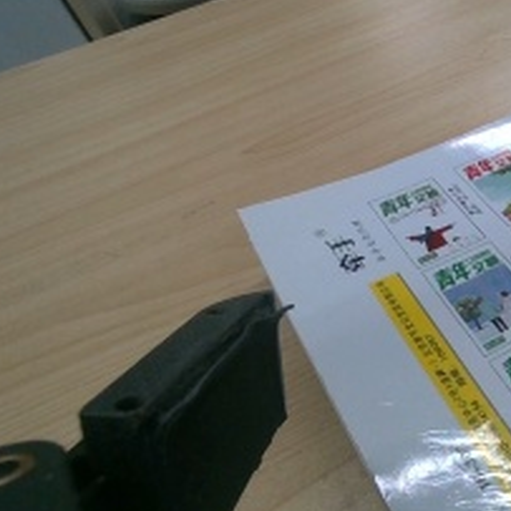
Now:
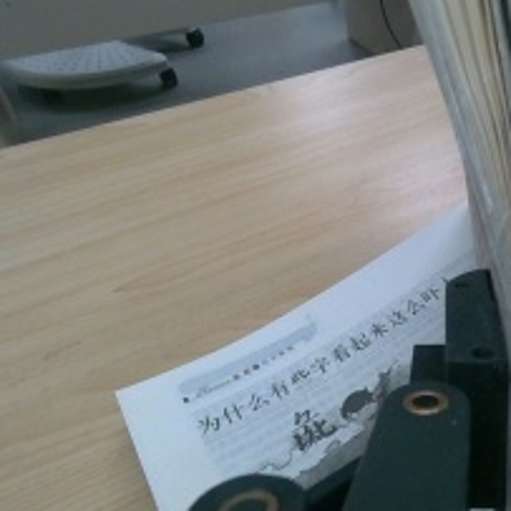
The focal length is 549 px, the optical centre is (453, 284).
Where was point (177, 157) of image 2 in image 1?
[289, 24]
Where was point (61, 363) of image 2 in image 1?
[200, 221]
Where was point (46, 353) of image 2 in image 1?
[185, 212]
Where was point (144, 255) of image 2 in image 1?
[268, 118]
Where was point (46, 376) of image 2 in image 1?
[187, 233]
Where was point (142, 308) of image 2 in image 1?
[272, 167]
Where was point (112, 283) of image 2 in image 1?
[239, 145]
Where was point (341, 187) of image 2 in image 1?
[466, 40]
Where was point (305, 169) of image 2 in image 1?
[425, 25]
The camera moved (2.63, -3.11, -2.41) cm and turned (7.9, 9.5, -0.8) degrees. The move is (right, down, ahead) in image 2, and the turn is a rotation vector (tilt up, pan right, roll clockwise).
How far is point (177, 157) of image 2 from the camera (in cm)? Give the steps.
In image 1: (289, 24)
Lens distortion: small
With the camera's turn undone = (289, 24) rotated by (-7.9, -9.5, 0.8) degrees = (199, 96)
Shift in y = 96 − 157 = -61 px
Pixels from centre = 96 − 284 = -188 px
Depth = (focal length × move down − pixels from centre × move ahead) / shift = (549 × (-3.11) − (-188) × (-2.41)) / (-61) = (-1707.39 − 453.08) / (-61) = -2160.47 / (-61) = 35.4 cm
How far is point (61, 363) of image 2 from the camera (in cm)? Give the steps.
In image 1: (200, 221)
Lens distortion: small
With the camera's turn undone = (200, 221) rotated by (-7.9, -9.5, 0.8) degrees = (82, 290)
Shift in y = 290 − 363 = -73 px
Pixels from centre = 290 − 284 = 6 px
Depth = (focal length × move down − pixels from centre × move ahead) / shift = (549 × (-3.11) − 6 × (-2.41)) / (-73) = (-1707.39 − (-14.46)) / (-73) = -1692.93 / (-73) = 23.2 cm
